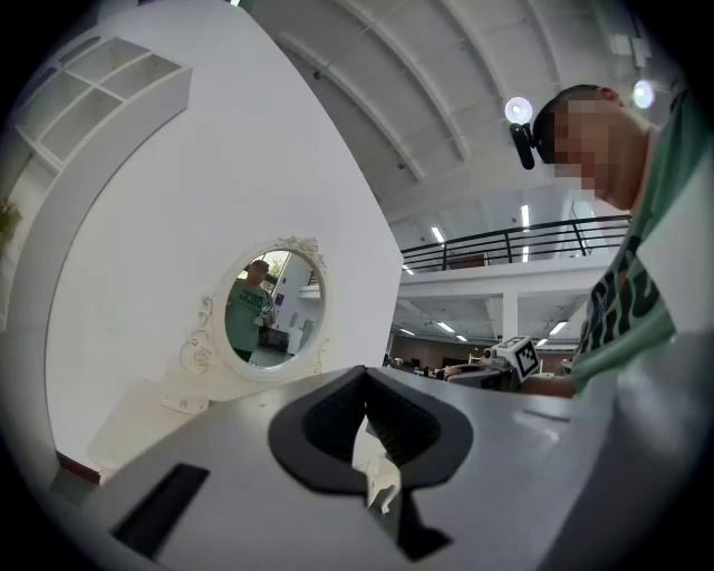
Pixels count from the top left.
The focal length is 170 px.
(1) Find the real distance, not the image one, between pixel (x=392, y=192) and pixel (x=441, y=199). In m, please. Just the number.
Solution: 1.63
(2) Find the real distance, not the image one, between pixel (x=299, y=220) and pixel (x=335, y=286). In m, please. Just the number.
Solution: 0.40
(3) Find the real distance, not the image one, between pixel (x=360, y=131) and pixel (x=468, y=232). In m, please. Just the number.
Solution: 4.54
(4) Quick one: pixel (x=474, y=260) or pixel (x=360, y=131), which is farther out from the camera?
Solution: pixel (x=360, y=131)
(5) distance camera pixel (x=441, y=199)
In m, please. Just the number.
Solution: 4.15
(6) Report the depth value at pixel (x=335, y=286). In m, please. Just the number.
Solution: 0.94
